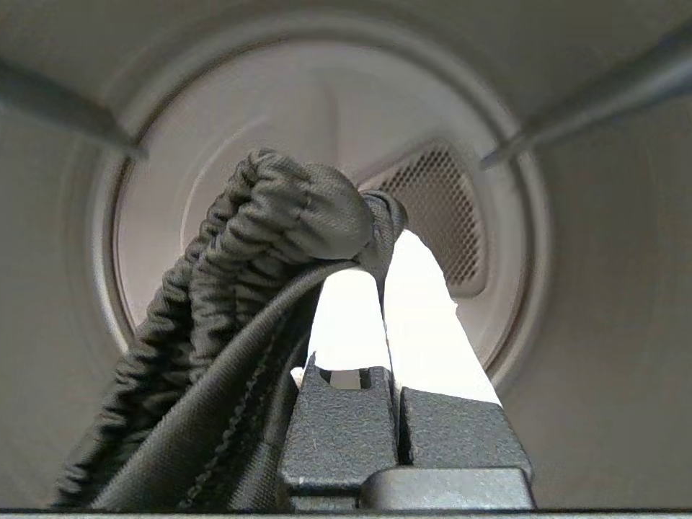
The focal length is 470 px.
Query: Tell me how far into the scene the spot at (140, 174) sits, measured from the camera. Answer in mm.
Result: 676 mm
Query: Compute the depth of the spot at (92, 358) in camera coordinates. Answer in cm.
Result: 64.7 cm
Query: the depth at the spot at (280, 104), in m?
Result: 0.684 m
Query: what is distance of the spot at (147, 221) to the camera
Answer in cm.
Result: 69.0 cm
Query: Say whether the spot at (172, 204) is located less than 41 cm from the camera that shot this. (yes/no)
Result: No
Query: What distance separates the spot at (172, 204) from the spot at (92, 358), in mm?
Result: 246 mm
